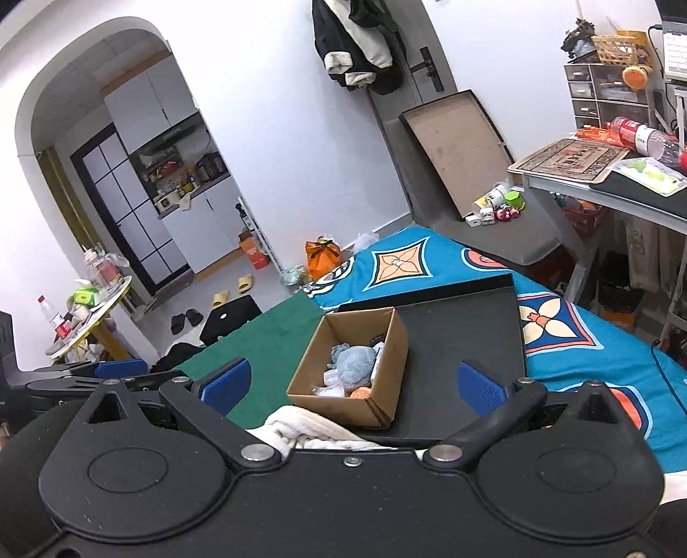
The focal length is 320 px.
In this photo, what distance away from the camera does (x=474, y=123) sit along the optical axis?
40.26 inches

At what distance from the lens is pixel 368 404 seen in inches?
17.09

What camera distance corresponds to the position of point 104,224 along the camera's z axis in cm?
264.6

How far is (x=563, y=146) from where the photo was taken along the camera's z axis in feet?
1.772

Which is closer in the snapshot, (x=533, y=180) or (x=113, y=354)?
(x=533, y=180)

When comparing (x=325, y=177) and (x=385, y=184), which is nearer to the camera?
(x=325, y=177)

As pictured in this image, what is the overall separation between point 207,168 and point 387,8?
230.7 centimetres

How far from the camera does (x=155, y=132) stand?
2.281 metres

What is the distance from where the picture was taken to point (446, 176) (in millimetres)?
1002

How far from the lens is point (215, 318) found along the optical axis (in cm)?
157.6

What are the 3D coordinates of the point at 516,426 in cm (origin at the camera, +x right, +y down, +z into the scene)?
(4.0, 3.5, 6.5)

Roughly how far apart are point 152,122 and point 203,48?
4.766 feet

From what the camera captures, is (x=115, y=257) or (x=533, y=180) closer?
(x=533, y=180)

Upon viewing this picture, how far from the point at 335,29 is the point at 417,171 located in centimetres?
84.3

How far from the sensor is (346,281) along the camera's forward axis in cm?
92.1

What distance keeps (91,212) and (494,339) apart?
3.772 metres

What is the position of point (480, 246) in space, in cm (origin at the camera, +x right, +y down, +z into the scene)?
(35.0, -10.0, 83.6)

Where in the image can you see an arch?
(86, 56)
